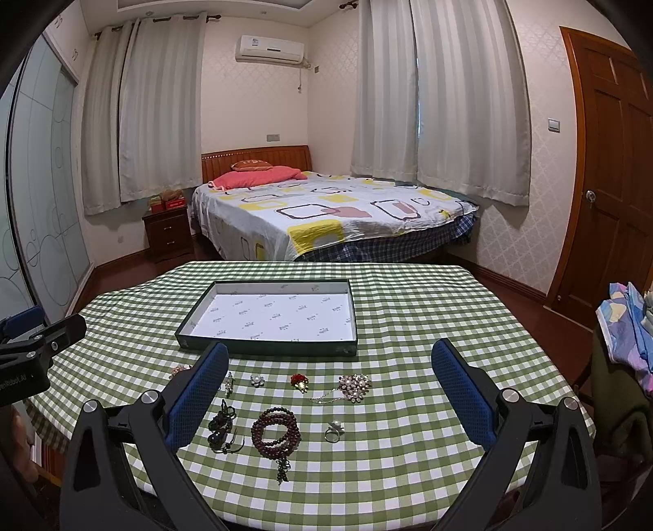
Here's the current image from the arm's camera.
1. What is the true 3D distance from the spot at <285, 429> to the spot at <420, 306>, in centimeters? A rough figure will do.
38 cm
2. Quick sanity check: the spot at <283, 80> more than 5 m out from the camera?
no
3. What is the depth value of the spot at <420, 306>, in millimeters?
529 mm
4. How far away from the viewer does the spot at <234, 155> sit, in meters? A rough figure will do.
2.43 m
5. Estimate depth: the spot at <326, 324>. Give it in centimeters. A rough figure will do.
48 cm
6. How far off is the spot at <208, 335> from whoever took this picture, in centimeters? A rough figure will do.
44 cm
